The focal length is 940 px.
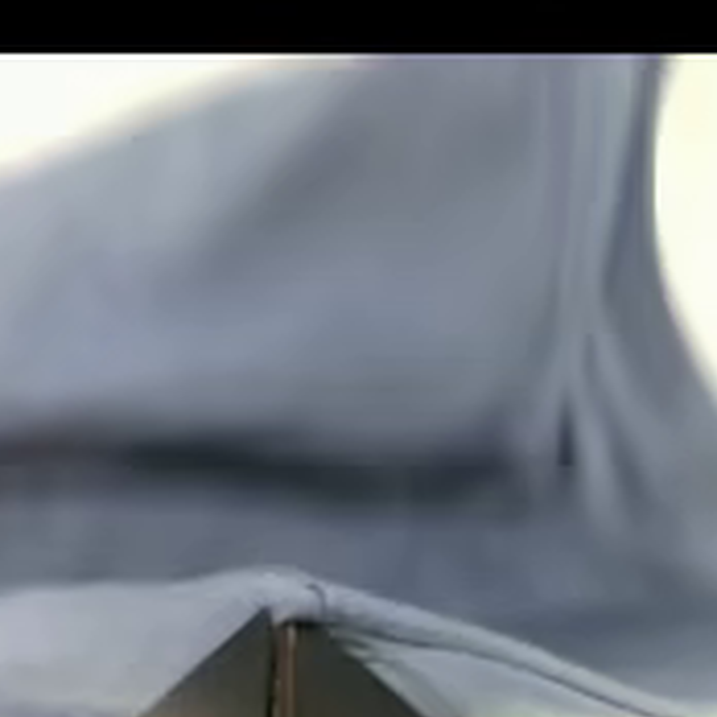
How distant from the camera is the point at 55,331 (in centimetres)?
34.9

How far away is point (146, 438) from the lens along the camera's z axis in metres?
0.34

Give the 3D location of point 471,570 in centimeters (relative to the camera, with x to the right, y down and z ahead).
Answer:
(3.5, 6.6, 29.4)

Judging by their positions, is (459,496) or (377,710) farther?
(459,496)

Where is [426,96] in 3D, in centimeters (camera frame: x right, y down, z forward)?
(2.0, -7.9, 30.0)

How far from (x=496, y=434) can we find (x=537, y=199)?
7.0 centimetres

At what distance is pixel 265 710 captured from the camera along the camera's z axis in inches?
6.04

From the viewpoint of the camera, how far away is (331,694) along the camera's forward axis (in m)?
0.14

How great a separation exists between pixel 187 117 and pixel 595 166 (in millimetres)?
140

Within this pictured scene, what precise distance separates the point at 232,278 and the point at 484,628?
142 millimetres

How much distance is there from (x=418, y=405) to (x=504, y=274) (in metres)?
0.05

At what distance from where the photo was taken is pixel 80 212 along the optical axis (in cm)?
35.0

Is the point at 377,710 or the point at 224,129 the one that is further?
the point at 224,129

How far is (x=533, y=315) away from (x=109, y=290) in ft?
0.50

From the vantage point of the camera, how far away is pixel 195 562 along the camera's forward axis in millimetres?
329

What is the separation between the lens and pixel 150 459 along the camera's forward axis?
0.34 m

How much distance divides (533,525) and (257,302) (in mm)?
115

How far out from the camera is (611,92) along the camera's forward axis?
0.907 feet

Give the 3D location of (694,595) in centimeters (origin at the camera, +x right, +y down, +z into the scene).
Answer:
(9.2, 6.6, 26.6)

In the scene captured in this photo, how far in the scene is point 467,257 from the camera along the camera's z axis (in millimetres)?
296

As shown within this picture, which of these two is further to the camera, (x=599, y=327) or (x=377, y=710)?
(x=599, y=327)
